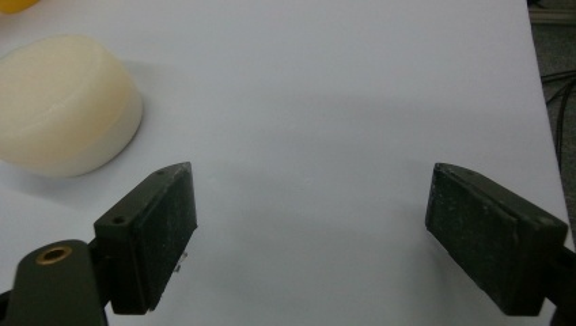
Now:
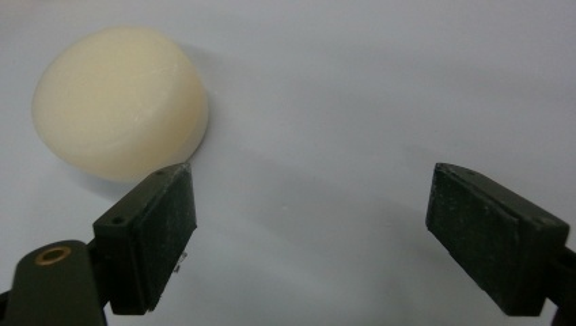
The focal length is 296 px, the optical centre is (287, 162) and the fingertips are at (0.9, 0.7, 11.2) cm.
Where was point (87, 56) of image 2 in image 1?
[20, 60]
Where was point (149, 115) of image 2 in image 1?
[69, 100]
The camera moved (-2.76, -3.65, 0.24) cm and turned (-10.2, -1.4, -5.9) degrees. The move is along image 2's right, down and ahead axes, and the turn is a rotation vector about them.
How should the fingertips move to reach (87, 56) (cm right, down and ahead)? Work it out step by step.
Match in image 1: (20, 60)
Lens distortion: small
Without the rotation = (20, 60) rotated by (10.2, 1.4, 5.9) degrees = (25, -30)
Shift in y = -30 - 56 = -86 px
Pixels from centre = -30 - 162 = -192 px
Depth = (focal length · move down - pixels from centre · move ahead) / shift = (296 · (-3.65) - (-192) · 0.24) / (-86) = (-1080.4 - (-46.08)) / (-86) = -1034.32 / (-86) = 12.0 cm
Right of the camera = (x - centre x) · depth / focal length = (87 - 287) · 12.0 / 296 = -8.1 cm
Down from the camera = (y - centre y) · depth / focal length = (56 - 162) · 12.0 / 296 = -4.3 cm
From the fingertips = (right, down, depth) - fingertips = (-8.1, -4.3, 12.0) - (0.9, 0.7, 11.2) = (-9.0, -5.0, 0.8) cm
Would the fingertips close on that exact spot? no
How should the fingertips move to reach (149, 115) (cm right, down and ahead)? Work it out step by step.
Match in image 1: (69, 100)
Lens distortion: small
Without the rotation = (69, 100) rotated by (10.2, 1.4, 5.9) degrees = (77, 21)
Shift in y = 21 - 115 = -94 px
Pixels from centre = 21 - 162 = -141 px
Depth = (focal length · move down - pixels from centre · move ahead) / shift = (296 · (-3.65) - (-141) · 0.24) / (-94) = (-1080.4 - (-33.84)) / (-94) = -1046.56 / (-94) = 11.1 cm
Right of the camera = (x - centre x) · depth / focal length = (149 - 287) · 11.1 / 296 = -5.2 cm
Down from the camera = (y - centre y) · depth / focal length = (115 - 162) · 11.1 / 296 = -1.8 cm
From the fingertips = (right, down, depth) - fingertips = (-5.2, -1.8, 11.1) - (0.9, 0.7, 11.2) = (-6.1, -2.5, -0.1) cm
Would the fingertips close on that exact spot? no
